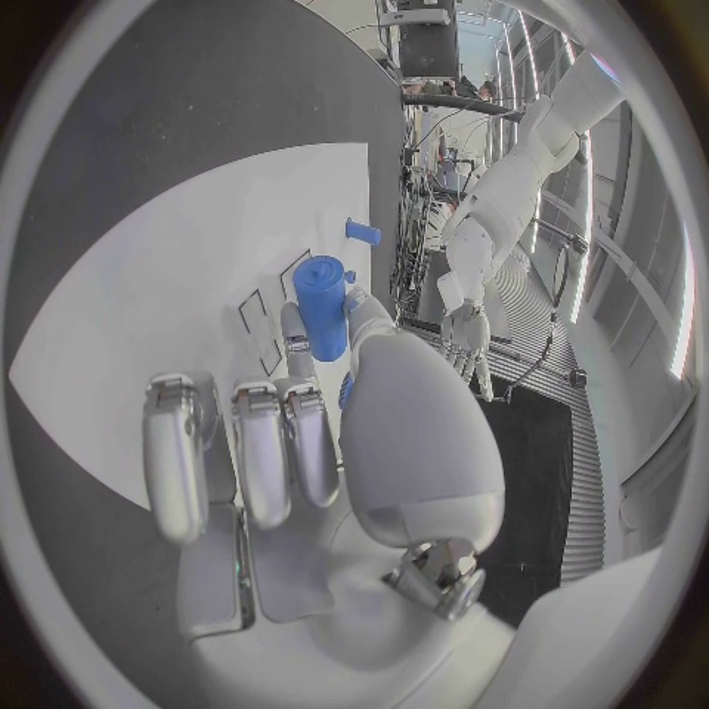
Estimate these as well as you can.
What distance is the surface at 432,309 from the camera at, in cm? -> Maybe 74.5 centimetres.
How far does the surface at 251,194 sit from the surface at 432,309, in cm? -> Estimated: 75.6 centimetres.
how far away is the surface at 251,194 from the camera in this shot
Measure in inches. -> It's about 4.2 inches away.
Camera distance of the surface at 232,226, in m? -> Estimated at 0.101 metres.
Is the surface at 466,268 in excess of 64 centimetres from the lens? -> Nope
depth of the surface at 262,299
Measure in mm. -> The surface at 262,299 sits about 136 millimetres away.
